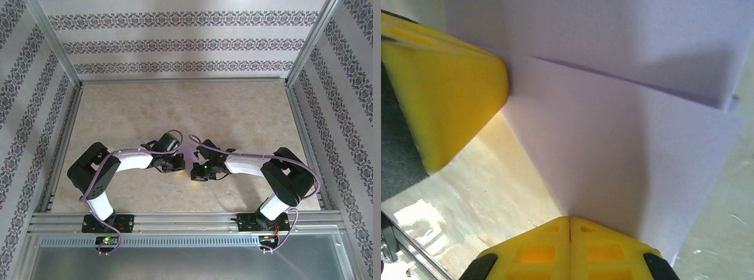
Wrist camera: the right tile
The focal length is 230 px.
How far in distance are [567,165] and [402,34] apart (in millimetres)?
63

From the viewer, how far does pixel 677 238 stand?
0.07 metres

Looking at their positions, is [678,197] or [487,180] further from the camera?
[487,180]

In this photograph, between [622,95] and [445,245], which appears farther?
[445,245]

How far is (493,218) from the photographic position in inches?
5.06

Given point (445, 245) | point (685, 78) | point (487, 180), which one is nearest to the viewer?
point (685, 78)

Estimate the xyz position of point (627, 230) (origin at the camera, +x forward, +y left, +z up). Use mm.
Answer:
(80, -21, -31)

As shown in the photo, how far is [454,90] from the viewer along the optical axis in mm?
60

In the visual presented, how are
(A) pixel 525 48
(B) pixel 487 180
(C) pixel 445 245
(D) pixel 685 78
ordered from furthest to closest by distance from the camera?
(C) pixel 445 245 > (B) pixel 487 180 > (A) pixel 525 48 > (D) pixel 685 78

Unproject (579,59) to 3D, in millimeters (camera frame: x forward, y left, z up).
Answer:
(67, -3, 24)

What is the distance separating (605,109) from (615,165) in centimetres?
1.8

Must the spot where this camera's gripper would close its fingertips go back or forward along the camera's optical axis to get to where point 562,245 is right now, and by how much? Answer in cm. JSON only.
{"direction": "back", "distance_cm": 2.5}

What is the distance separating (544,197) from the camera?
98 millimetres

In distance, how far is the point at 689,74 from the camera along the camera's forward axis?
54mm

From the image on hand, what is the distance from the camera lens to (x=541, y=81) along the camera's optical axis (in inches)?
3.05

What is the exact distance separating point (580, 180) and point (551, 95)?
0.03 meters

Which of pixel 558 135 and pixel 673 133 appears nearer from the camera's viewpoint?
pixel 673 133

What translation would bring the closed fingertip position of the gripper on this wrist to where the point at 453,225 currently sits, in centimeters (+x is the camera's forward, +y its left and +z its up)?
(7.2, 8.4, -2.5)

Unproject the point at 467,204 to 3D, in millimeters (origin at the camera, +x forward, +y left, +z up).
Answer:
(141, 62, -39)

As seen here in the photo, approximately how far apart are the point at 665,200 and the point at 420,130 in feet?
0.23

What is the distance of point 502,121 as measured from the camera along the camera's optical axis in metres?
0.10

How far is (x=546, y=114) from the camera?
8.2 centimetres

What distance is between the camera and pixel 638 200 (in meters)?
0.07

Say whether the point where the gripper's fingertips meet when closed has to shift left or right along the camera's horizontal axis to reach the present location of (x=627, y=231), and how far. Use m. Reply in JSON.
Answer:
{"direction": "right", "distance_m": 0.020}

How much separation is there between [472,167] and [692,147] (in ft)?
0.34

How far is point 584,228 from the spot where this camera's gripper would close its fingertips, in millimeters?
15

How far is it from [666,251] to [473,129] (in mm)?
73
